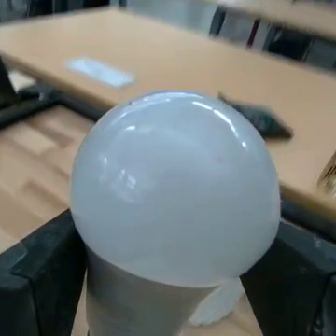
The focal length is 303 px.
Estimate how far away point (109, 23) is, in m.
1.134
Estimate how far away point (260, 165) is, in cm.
7.0
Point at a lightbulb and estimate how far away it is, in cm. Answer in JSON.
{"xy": [174, 187], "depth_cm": 6.7}
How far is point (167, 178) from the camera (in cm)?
6.8
